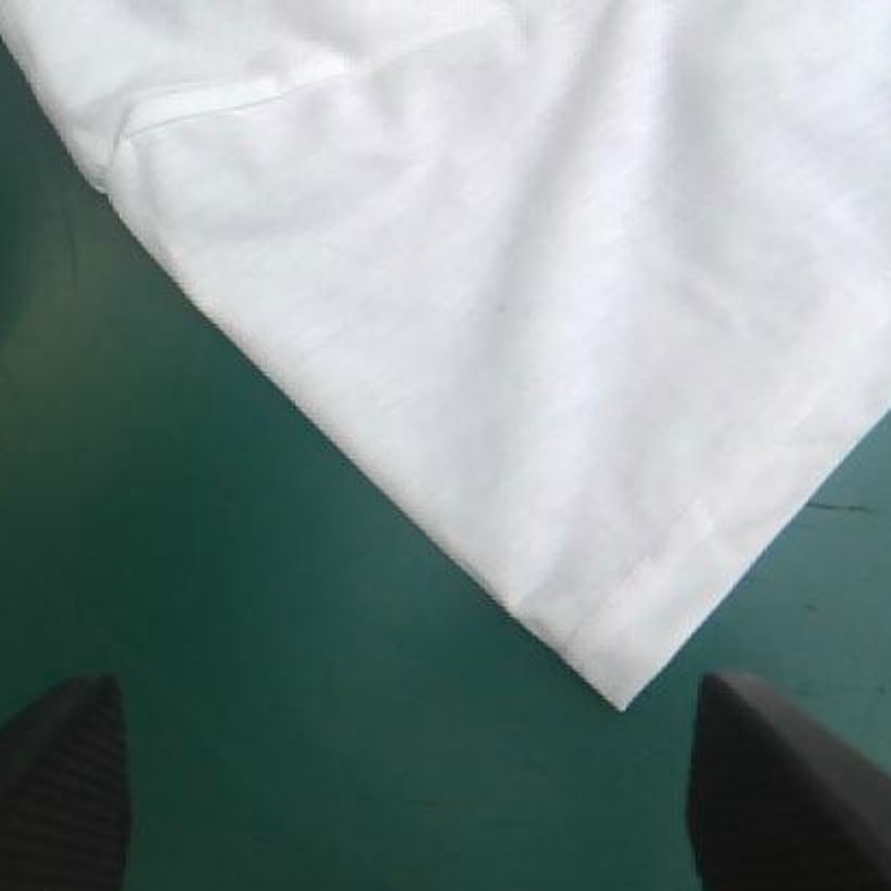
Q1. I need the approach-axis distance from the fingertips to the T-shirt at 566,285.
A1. Approx. 6.8 inches.

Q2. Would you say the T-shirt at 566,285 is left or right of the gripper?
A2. Right.

